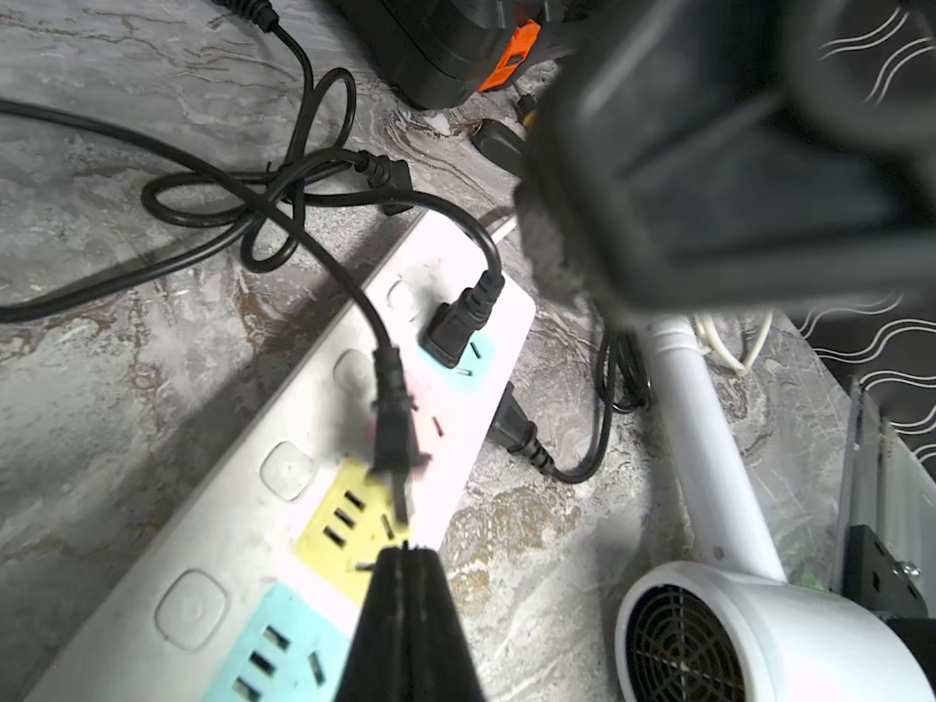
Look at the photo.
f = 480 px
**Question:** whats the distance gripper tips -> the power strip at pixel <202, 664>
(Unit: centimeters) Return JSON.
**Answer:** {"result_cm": 7}

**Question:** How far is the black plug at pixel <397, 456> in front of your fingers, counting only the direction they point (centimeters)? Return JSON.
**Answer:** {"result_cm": 6}

